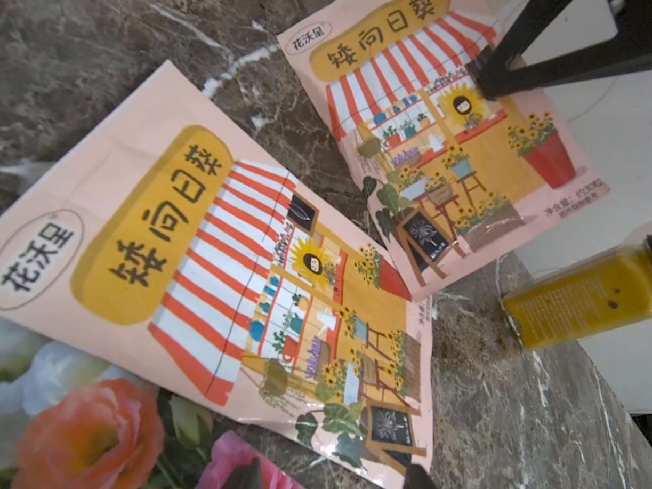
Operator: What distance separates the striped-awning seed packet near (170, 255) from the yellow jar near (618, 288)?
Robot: 25.4 centimeters
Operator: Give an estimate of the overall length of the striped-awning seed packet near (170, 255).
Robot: 17.8 centimeters
